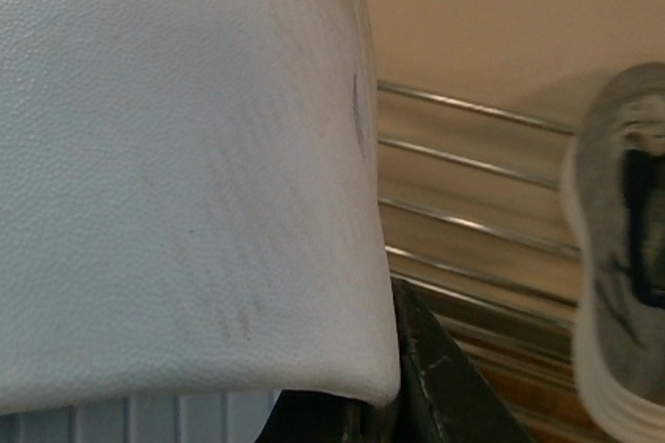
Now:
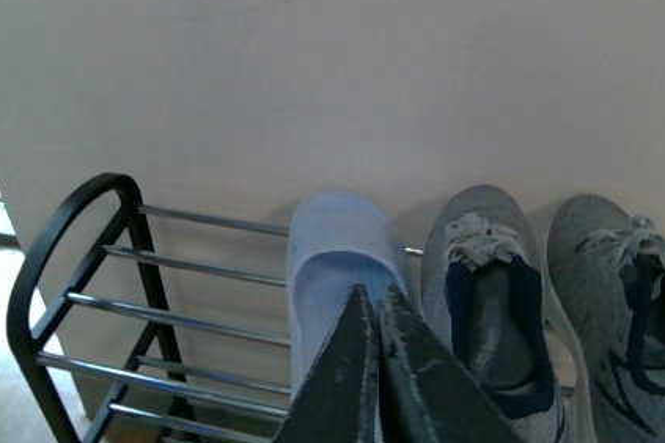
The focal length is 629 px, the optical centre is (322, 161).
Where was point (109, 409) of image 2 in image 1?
hidden
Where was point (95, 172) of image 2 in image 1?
hidden
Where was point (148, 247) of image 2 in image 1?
hidden
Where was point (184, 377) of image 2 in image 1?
hidden
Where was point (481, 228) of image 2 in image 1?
out of view
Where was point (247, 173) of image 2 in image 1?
[384, 29]
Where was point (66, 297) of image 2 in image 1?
hidden
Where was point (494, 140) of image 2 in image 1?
out of view
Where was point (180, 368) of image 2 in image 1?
hidden
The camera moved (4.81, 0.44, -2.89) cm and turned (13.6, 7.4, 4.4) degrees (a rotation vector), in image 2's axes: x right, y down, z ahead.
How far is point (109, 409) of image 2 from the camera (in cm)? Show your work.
In image 1: hidden, so can't triangulate
Estimated depth ≈ 60.0 cm
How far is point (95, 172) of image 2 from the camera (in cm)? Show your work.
In image 1: hidden, so can't triangulate
Estimated depth ≈ 62.8 cm
